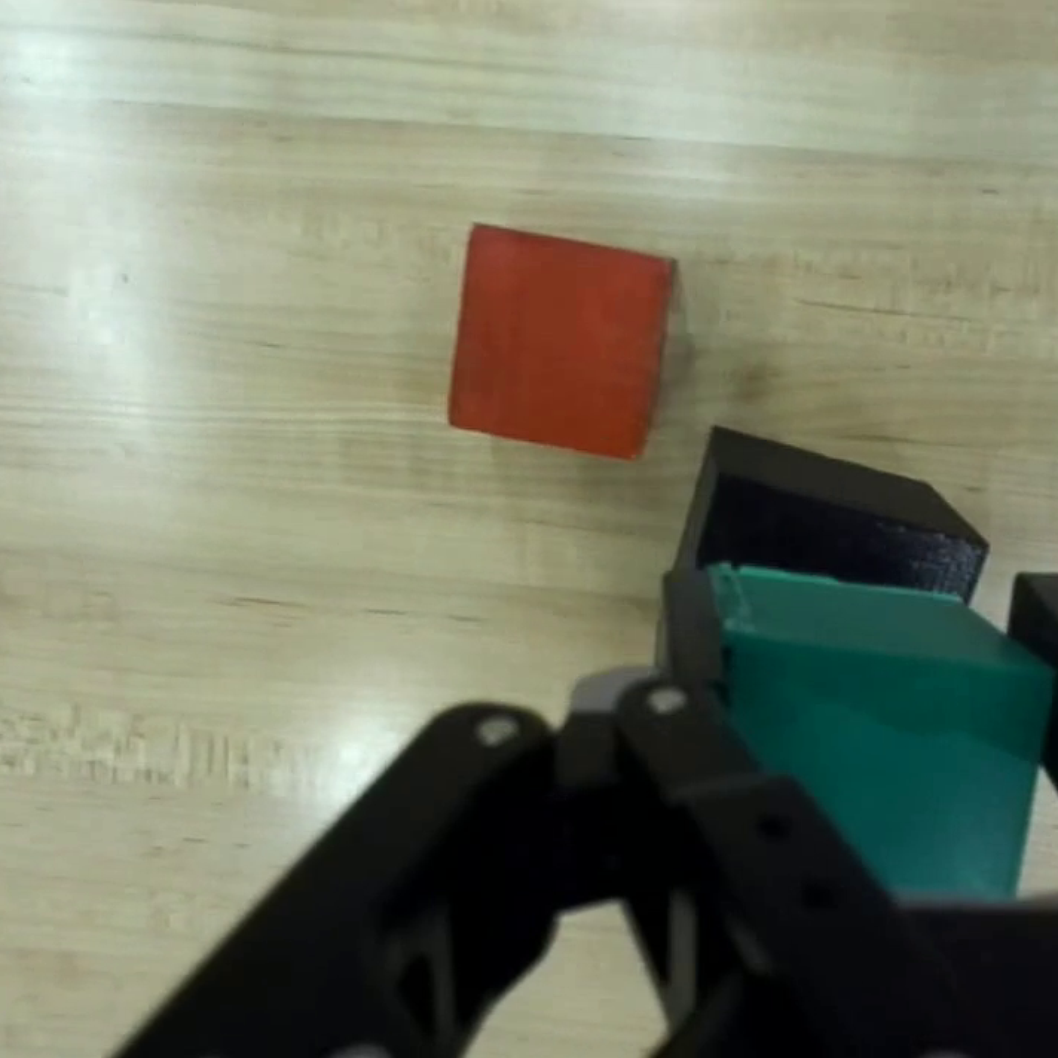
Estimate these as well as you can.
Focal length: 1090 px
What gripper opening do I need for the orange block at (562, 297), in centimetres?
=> 4.9 cm
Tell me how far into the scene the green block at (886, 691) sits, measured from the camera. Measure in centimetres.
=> 15.2 cm
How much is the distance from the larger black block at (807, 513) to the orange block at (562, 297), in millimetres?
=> 79 mm
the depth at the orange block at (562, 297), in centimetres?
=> 26.3 cm
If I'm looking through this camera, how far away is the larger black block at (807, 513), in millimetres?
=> 254 mm
